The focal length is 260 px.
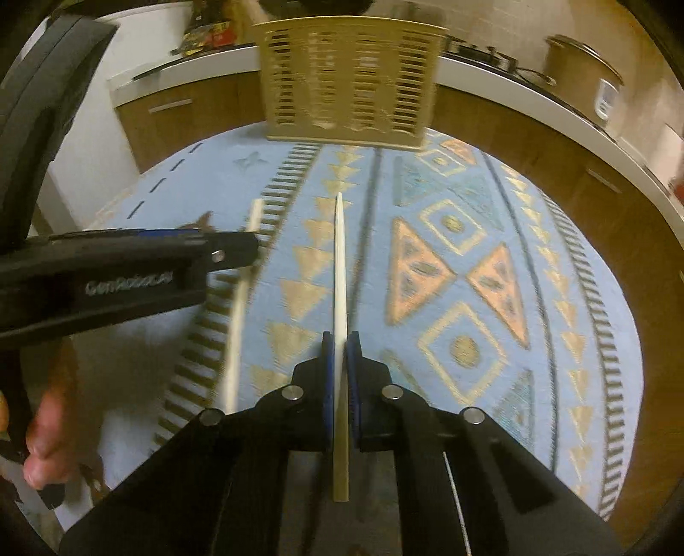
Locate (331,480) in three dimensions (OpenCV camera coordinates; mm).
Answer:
(-4, 88, 90)

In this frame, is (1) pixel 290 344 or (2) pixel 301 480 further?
(1) pixel 290 344

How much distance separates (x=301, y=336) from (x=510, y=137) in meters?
0.492

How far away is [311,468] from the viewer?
0.308 feet

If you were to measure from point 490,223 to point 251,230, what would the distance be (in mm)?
187

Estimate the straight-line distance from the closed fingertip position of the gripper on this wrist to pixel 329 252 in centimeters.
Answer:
6.5

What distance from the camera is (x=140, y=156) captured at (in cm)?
52.4

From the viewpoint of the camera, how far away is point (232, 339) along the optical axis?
0.130m

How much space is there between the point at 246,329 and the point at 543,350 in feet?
0.584

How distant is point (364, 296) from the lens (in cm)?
14.8

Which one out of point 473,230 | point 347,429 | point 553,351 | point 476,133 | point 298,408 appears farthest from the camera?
point 476,133

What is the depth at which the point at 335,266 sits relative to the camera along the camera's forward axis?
0.514 feet

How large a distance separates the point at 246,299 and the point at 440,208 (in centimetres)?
15.9

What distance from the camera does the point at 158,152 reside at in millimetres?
512

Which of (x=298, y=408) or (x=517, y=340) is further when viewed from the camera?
(x=517, y=340)

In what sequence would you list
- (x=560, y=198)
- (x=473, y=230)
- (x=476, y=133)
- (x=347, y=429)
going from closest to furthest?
1. (x=347, y=429)
2. (x=473, y=230)
3. (x=476, y=133)
4. (x=560, y=198)

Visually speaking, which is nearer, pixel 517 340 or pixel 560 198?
pixel 517 340

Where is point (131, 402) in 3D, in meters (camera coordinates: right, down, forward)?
(-0.120, 0.071, 0.103)

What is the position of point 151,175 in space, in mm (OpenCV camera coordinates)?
(-231, -126, 244)

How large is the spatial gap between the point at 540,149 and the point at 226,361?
575mm

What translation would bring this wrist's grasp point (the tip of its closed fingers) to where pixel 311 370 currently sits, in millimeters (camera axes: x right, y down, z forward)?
(-12, -3, -36)

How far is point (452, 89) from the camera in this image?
0.317 m

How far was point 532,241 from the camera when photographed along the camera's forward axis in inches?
7.02

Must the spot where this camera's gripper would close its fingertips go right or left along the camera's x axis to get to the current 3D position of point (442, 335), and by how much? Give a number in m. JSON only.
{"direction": "right", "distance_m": 0.054}

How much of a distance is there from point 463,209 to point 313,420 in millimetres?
195

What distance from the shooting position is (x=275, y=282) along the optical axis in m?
0.153

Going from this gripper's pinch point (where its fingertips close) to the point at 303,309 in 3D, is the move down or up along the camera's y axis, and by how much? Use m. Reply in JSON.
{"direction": "up", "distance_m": 0.019}
